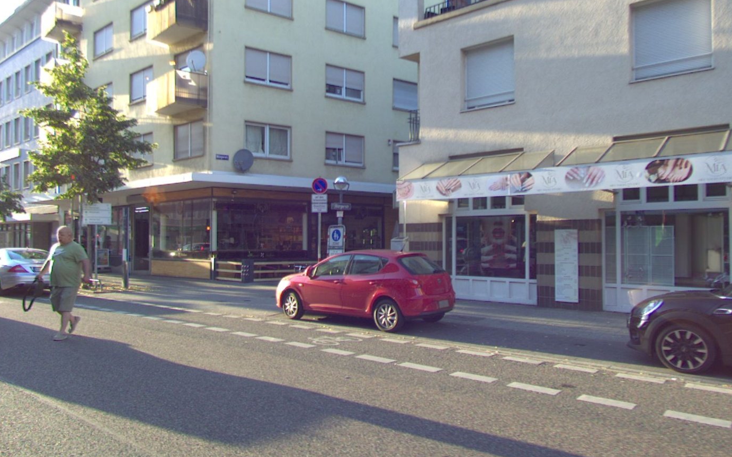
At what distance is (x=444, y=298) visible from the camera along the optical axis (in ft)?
31.6

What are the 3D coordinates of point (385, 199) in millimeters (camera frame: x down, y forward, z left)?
(-1386, 25848, -913)

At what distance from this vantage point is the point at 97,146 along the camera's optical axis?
1774cm

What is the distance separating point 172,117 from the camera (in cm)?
2253

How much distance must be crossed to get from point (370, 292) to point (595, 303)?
537 cm

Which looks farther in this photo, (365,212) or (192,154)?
(365,212)

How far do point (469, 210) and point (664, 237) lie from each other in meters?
4.39

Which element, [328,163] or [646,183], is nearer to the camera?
[646,183]

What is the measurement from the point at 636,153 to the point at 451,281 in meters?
5.06

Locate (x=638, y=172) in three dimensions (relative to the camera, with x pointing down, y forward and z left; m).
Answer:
(-1.02, 10.20, -5.08)

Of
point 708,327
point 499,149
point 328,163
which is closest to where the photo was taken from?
point 708,327

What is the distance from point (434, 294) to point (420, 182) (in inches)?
168

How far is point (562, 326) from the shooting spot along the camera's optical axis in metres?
10.3

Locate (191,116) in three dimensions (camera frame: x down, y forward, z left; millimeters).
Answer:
(-4563, 21669, 7306)

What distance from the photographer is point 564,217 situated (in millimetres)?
12329

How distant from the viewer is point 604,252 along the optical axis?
39.4ft

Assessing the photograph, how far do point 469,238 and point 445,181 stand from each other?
408 cm

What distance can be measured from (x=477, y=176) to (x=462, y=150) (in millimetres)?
1910

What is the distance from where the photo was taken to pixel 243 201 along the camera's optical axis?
23751mm

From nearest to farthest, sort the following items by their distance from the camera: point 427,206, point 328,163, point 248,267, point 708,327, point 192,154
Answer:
point 708,327, point 427,206, point 248,267, point 192,154, point 328,163

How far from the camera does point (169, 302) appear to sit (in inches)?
558

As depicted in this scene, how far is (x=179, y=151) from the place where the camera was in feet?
73.4

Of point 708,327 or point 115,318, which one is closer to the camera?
point 708,327
